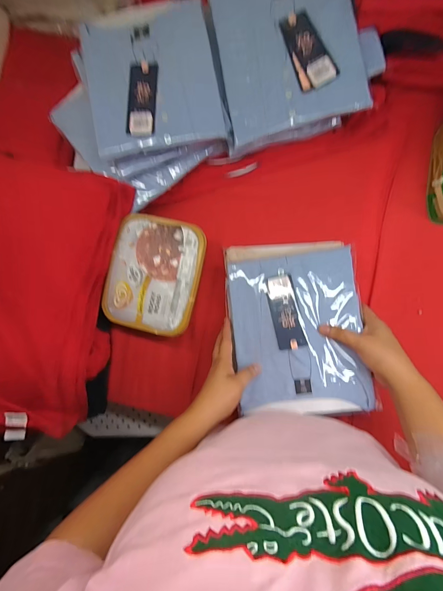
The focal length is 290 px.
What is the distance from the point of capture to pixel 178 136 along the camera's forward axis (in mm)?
477

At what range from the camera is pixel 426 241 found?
0.533m

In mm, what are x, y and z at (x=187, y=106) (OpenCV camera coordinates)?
(-54, -300, 473)

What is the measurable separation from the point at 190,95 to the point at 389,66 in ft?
1.074

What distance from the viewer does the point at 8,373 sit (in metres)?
0.508

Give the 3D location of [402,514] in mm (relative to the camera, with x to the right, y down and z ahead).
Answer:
(128, 155, 205)

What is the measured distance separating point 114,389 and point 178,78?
0.568 metres

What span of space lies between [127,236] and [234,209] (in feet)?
0.714

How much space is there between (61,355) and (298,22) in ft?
2.130

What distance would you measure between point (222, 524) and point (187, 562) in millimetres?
32

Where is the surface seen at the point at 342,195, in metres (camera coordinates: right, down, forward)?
(0.228, -0.187, 0.556)

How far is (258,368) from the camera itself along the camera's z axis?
0.478 m

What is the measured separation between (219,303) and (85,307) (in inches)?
9.47

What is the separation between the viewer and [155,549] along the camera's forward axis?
19.9cm

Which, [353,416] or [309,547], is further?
[353,416]

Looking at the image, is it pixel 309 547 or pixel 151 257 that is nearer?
pixel 309 547

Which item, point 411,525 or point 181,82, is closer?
point 411,525

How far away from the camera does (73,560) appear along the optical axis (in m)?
0.276

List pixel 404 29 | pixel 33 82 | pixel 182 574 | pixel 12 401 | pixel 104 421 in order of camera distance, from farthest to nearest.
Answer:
pixel 104 421 > pixel 33 82 > pixel 12 401 > pixel 404 29 > pixel 182 574

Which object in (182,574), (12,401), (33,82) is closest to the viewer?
(182,574)

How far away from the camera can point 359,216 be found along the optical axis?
542 millimetres

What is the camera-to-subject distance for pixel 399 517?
202mm

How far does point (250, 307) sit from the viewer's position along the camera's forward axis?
0.496 meters
